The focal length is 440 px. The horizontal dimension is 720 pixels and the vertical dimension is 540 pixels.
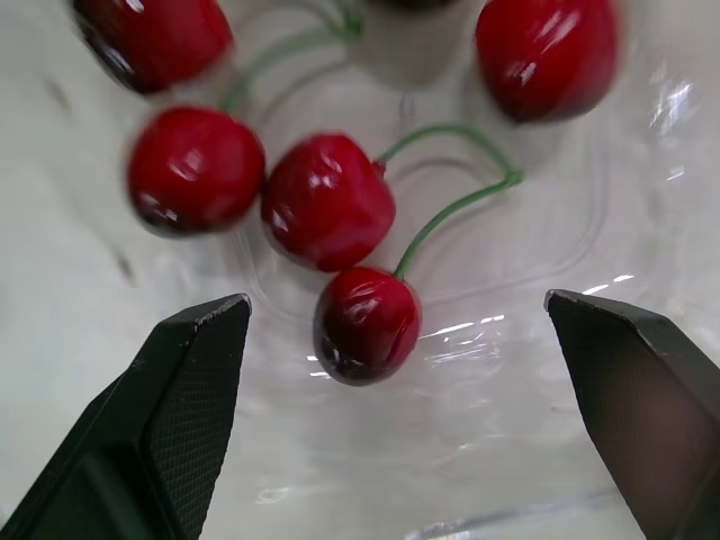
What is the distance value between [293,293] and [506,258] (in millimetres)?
60

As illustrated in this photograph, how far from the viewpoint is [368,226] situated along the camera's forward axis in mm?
102

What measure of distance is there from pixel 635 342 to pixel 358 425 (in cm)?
8.2

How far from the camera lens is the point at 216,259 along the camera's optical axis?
12.5cm

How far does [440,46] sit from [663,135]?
0.194 ft

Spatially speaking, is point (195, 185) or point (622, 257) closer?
point (195, 185)

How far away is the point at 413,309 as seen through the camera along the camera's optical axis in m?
0.108

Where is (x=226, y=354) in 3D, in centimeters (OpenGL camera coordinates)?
(-2.6, -1.7, -8.6)

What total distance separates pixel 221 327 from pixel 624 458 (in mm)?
74

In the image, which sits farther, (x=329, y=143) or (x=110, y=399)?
(x=329, y=143)

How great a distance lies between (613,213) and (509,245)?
2.8 cm

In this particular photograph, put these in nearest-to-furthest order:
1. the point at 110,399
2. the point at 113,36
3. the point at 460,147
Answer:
the point at 110,399 < the point at 113,36 < the point at 460,147

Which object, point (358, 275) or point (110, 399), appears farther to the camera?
point (358, 275)

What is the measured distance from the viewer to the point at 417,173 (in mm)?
116

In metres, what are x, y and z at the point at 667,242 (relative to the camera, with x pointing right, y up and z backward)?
(0.079, 0.007, -0.113)

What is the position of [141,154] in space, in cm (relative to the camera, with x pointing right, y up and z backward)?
(-4.6, 2.4, -9.2)

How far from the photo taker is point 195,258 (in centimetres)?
12.5

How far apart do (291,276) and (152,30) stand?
66 mm

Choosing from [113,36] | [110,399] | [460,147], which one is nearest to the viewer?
[110,399]

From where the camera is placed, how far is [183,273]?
0.126 meters

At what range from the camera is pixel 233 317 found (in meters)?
0.091

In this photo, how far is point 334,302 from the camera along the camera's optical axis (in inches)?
4.22

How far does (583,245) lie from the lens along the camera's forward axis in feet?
0.384
